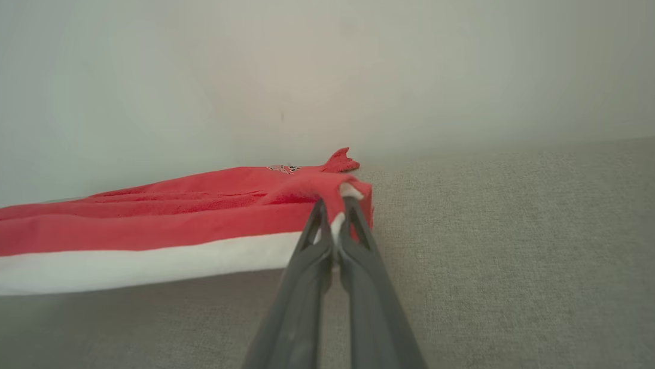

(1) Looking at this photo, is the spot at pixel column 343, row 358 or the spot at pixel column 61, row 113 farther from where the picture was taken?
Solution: the spot at pixel column 61, row 113
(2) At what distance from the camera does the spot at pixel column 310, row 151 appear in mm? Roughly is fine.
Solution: 455 millimetres
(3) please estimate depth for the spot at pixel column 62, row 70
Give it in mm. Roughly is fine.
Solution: 469 millimetres
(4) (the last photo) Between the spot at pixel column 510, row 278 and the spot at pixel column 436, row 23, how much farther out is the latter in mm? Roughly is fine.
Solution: 122 millimetres
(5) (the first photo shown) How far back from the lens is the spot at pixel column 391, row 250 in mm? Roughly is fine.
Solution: 228 millimetres
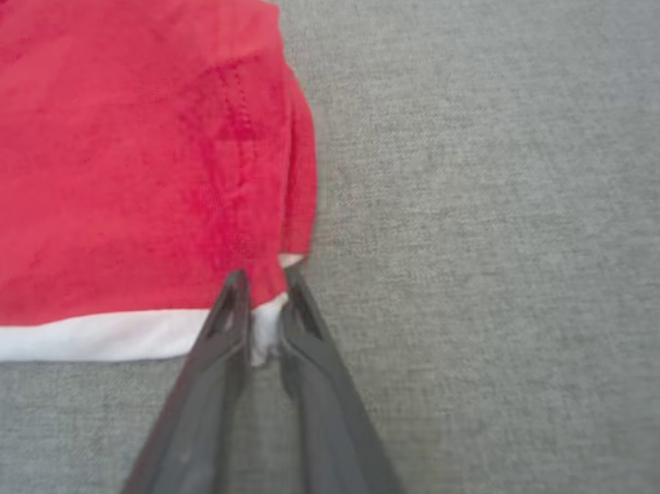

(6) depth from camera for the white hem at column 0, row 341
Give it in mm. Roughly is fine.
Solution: 93 millimetres
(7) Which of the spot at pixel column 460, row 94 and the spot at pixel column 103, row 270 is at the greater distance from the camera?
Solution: the spot at pixel column 460, row 94
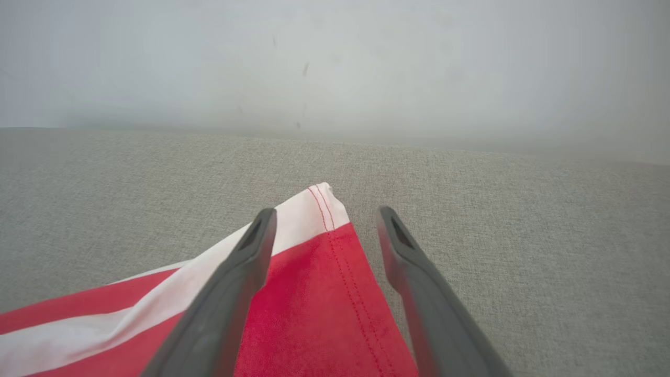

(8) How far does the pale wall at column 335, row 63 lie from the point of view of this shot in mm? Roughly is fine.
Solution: 308 millimetres
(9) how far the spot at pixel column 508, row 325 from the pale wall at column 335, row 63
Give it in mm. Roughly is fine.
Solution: 309 millimetres
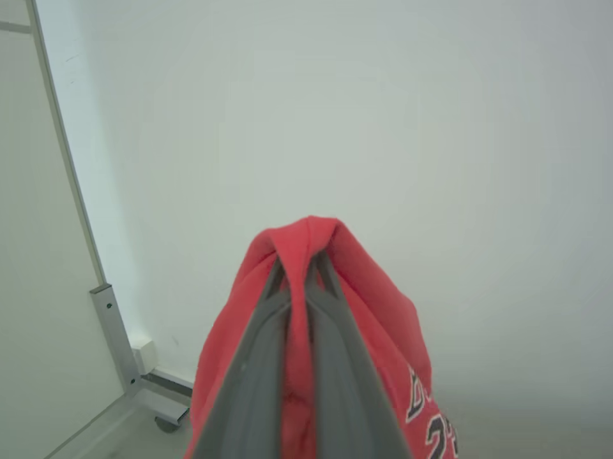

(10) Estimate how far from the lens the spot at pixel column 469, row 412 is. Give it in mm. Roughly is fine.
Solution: 497 millimetres
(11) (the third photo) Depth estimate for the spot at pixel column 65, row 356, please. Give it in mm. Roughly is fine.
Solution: 123 millimetres
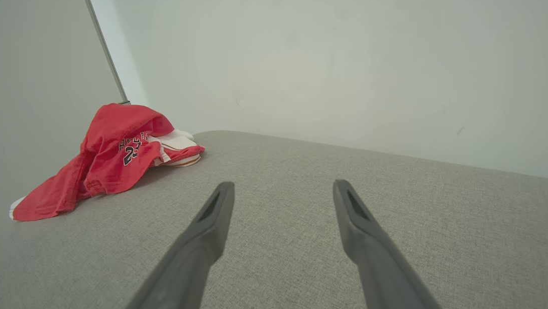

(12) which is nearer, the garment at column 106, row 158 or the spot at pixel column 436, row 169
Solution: the spot at pixel column 436, row 169
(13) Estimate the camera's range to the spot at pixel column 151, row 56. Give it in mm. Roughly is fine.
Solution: 974 millimetres
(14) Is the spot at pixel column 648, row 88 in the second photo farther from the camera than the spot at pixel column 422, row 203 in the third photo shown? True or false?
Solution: false
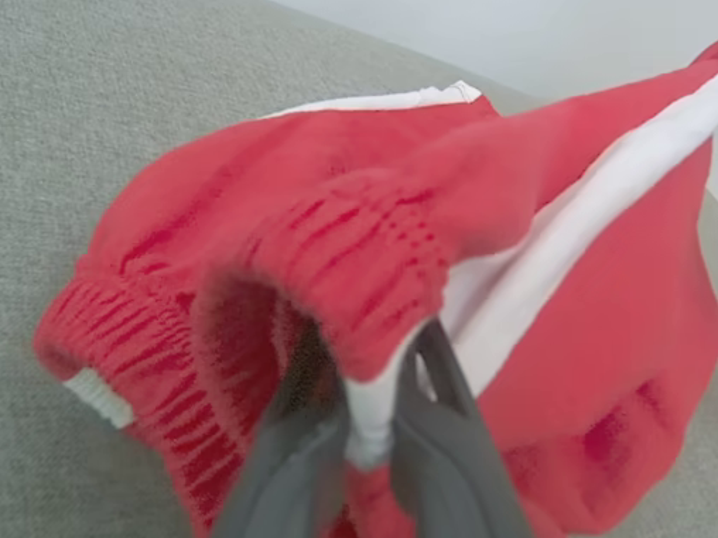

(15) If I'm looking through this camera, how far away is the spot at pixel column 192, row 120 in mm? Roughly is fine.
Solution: 247 millimetres
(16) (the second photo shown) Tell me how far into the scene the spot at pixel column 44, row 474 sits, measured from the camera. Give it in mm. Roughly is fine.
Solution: 77 millimetres
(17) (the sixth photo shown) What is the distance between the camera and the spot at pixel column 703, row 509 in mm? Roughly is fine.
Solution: 284 millimetres
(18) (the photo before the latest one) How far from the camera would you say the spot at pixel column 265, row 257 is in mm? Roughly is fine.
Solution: 218 millimetres
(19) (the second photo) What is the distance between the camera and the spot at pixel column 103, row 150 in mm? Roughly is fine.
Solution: 117 millimetres
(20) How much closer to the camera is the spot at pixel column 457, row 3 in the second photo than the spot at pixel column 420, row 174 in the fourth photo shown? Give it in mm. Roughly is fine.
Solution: 299 millimetres
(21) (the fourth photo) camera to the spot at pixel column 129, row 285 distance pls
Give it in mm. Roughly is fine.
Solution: 744 millimetres
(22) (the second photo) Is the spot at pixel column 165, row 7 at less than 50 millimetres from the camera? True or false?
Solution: false
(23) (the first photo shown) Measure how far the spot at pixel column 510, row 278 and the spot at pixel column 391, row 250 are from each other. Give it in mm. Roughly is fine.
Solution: 84 millimetres
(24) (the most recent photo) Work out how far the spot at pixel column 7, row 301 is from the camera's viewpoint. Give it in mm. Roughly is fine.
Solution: 157 millimetres
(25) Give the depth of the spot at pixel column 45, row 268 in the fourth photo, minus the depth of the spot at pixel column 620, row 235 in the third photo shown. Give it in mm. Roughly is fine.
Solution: 439 millimetres
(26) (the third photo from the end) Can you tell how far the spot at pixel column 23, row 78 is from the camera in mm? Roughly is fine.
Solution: 547 millimetres
